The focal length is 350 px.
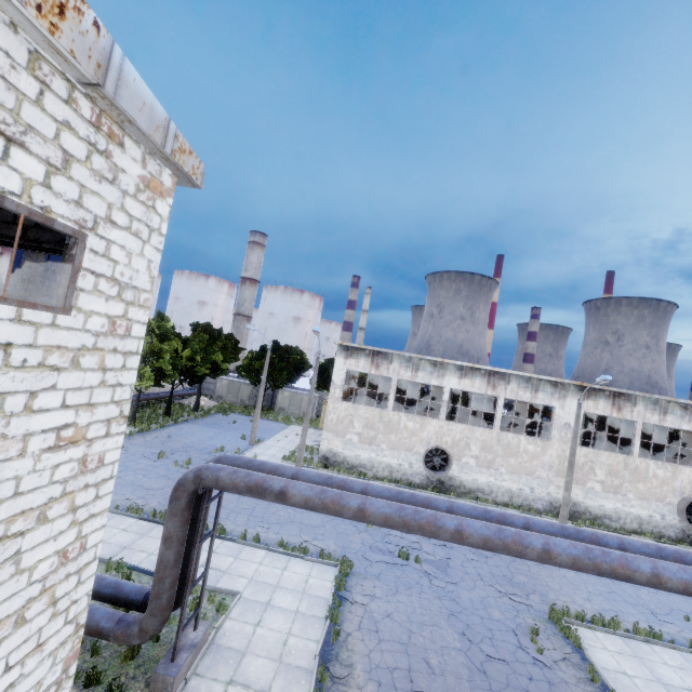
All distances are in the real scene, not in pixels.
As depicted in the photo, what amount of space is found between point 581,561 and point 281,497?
6674 millimetres

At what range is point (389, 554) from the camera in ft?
53.1

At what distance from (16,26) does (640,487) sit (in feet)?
116

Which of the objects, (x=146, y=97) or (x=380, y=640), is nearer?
(x=146, y=97)

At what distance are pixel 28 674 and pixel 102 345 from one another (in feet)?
14.6

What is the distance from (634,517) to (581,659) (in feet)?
60.6

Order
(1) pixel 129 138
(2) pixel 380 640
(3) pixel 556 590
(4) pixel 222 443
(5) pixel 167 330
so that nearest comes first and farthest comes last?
(1) pixel 129 138 → (2) pixel 380 640 → (3) pixel 556 590 → (4) pixel 222 443 → (5) pixel 167 330

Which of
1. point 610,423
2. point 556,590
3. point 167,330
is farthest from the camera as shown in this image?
point 610,423

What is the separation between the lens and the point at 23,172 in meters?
3.52

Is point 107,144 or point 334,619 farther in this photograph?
point 334,619

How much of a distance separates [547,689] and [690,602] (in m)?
12.6

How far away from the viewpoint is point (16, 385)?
3.81 metres

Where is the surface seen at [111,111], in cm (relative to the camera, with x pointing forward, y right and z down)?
(432, -293, -293)

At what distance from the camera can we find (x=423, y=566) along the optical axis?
51.2 ft

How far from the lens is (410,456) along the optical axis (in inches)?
1053

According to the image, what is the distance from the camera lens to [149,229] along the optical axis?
5.40 meters

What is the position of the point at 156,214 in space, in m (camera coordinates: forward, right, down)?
(5.49, -3.01, -2.08)

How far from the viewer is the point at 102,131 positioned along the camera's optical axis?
4.31m

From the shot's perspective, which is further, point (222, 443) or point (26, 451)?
point (222, 443)

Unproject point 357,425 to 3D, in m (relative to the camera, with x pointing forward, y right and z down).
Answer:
(27.30, 0.90, 6.27)

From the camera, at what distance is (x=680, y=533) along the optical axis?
80.5 ft

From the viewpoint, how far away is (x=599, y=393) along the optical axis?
25.7m

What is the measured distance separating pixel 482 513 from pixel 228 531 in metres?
12.0
